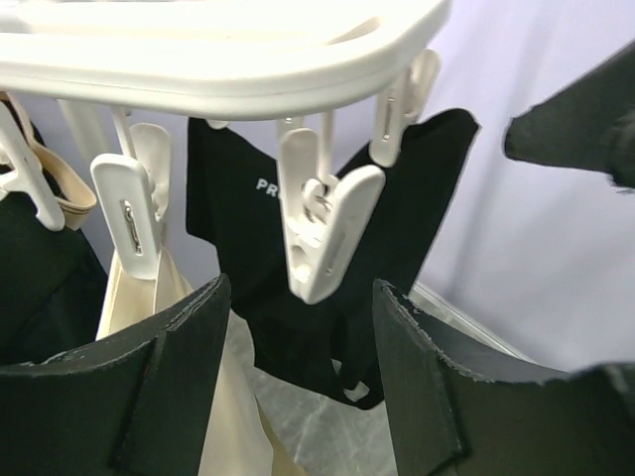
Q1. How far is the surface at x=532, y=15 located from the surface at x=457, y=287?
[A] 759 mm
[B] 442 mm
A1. [B] 442 mm

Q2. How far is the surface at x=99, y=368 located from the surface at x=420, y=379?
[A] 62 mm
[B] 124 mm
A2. [A] 62 mm

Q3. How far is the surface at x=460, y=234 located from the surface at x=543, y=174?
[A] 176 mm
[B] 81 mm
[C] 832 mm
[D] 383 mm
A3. [A] 176 mm

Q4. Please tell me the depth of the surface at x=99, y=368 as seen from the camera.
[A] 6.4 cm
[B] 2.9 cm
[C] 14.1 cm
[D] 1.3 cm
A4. [A] 6.4 cm

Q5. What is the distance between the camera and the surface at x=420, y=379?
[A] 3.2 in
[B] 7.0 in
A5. [A] 3.2 in

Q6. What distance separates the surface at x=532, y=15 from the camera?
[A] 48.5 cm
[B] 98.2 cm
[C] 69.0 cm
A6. [A] 48.5 cm

